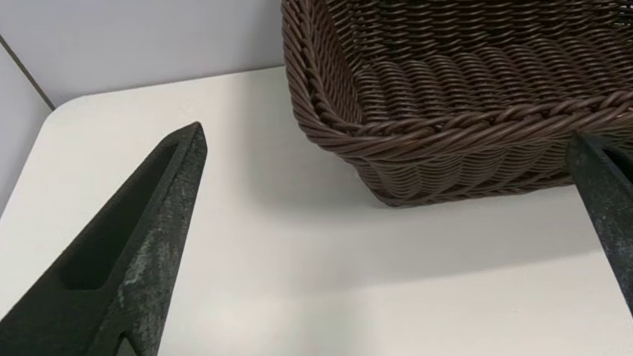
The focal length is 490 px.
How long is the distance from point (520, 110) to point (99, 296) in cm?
18.2

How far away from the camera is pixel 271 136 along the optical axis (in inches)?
14.43

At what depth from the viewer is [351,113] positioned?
1.043 ft

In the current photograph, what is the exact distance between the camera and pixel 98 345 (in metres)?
0.07

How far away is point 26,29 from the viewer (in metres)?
0.38

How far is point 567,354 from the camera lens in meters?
0.23

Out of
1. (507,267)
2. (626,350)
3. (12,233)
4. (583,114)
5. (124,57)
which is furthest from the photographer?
(124,57)

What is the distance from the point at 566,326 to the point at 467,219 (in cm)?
8.0

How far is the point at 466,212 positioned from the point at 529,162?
5.5 centimetres

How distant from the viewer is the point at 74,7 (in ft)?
1.21

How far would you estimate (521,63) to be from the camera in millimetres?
348

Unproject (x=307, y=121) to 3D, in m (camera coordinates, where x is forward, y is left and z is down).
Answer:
(0.224, 0.004, -0.026)

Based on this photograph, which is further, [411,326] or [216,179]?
[216,179]

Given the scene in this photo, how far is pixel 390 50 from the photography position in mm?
371

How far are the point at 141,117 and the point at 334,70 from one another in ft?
0.59

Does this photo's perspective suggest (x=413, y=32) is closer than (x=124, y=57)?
Yes

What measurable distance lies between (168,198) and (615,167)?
0.09 m

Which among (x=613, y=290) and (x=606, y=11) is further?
(x=606, y=11)

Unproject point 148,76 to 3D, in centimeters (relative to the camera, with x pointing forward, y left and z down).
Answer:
(41.9, 14.2, -8.7)

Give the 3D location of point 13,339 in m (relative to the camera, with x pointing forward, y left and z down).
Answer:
(0.068, 0.040, 0.022)

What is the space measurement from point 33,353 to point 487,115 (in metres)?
0.18

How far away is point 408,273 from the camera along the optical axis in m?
0.28

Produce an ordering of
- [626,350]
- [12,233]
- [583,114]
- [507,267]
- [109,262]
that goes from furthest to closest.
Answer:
[12,233] → [507,267] → [626,350] → [583,114] → [109,262]
